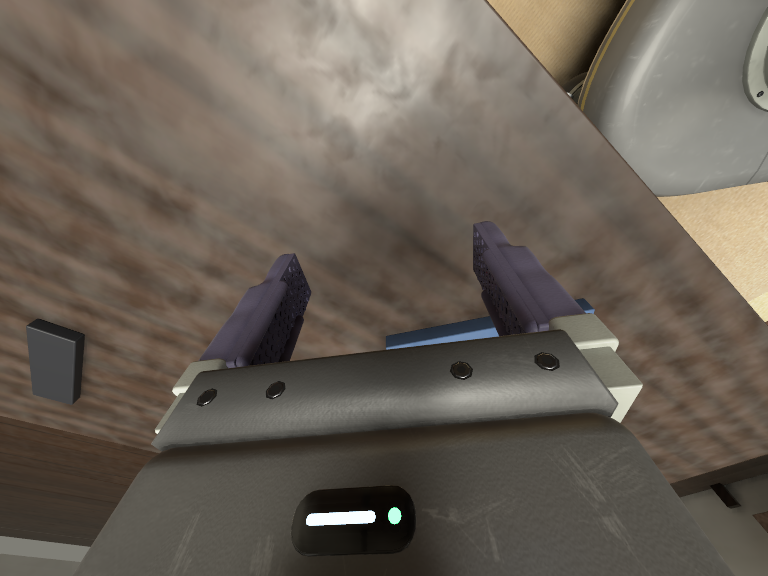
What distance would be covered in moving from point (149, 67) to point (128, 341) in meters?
0.329

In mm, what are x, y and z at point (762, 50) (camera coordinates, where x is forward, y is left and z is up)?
(333, -459, 288)

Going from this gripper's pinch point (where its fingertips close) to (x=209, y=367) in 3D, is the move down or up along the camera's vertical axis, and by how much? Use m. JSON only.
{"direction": "down", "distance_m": 0.040}

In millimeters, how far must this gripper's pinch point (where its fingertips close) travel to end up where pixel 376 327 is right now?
206

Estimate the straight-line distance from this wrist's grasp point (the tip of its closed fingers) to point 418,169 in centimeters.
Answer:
12.6

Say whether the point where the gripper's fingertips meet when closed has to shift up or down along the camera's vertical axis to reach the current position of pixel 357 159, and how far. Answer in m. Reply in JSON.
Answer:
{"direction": "up", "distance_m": 0.094}

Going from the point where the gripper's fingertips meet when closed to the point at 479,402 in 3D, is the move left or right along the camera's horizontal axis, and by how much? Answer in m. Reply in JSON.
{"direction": "right", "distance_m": 0.018}

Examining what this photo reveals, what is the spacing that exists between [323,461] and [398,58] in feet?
0.798

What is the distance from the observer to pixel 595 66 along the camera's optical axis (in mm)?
400

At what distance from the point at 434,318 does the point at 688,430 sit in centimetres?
56.5

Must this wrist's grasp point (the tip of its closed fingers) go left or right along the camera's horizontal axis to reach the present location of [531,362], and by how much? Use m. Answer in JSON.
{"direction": "right", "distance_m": 0.031}

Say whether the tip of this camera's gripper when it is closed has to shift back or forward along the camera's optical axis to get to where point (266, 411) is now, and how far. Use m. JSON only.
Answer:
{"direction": "back", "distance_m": 0.092}

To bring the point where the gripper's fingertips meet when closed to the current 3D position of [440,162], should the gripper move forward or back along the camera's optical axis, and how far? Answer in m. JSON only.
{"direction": "forward", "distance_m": 0.082}

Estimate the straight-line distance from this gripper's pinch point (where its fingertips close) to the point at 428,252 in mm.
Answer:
142

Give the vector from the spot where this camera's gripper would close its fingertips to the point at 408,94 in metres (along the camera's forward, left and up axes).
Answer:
(0.054, -0.018, 0.131)

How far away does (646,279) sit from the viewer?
30.6 cm

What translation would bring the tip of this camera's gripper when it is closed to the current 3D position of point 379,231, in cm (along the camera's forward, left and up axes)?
(11.9, 0.5, 4.1)

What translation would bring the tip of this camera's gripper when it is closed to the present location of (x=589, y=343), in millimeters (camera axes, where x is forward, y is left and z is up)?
(-83, -51, -29)

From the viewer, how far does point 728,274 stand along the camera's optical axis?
84.1cm

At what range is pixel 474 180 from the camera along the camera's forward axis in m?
0.243
